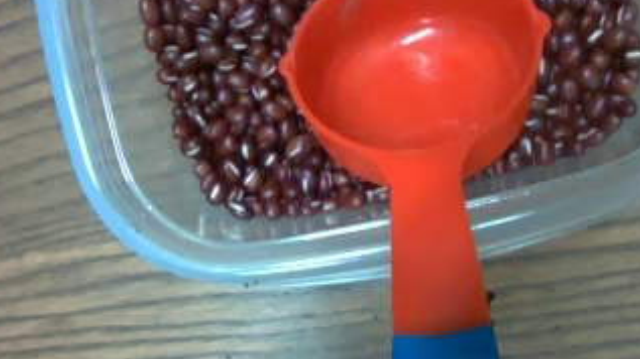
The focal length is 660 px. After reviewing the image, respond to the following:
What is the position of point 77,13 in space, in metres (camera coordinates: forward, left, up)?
(0.162, 0.058, 0.040)

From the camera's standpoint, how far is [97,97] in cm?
16.2

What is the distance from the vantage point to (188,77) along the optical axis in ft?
0.63

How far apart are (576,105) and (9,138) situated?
7.66 inches

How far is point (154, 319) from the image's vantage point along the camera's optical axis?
234 millimetres

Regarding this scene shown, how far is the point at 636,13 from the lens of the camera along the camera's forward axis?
0.567 ft

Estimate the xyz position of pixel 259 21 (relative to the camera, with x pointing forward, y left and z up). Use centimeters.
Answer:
(19.2, 1.7, 4.5)

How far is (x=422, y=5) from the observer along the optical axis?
0.607 feet

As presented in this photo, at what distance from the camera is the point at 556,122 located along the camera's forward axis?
0.18m

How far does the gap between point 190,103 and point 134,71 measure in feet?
0.06

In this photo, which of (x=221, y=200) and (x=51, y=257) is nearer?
(x=221, y=200)

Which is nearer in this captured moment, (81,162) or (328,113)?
(81,162)

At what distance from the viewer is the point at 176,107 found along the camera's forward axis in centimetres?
19.4

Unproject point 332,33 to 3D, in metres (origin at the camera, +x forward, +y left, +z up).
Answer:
(0.185, -0.004, 0.040)

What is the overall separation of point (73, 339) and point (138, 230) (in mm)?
106

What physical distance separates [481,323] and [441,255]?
0.02 metres

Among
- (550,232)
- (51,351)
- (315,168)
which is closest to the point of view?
(550,232)

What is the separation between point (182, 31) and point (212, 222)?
2.18 inches

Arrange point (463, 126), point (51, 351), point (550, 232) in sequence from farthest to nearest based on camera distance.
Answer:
1. point (51, 351)
2. point (463, 126)
3. point (550, 232)

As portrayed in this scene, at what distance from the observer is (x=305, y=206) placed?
0.20 metres

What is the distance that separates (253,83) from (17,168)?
0.346ft

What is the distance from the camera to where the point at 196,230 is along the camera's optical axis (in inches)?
6.55

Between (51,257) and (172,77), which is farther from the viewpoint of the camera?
(51,257)
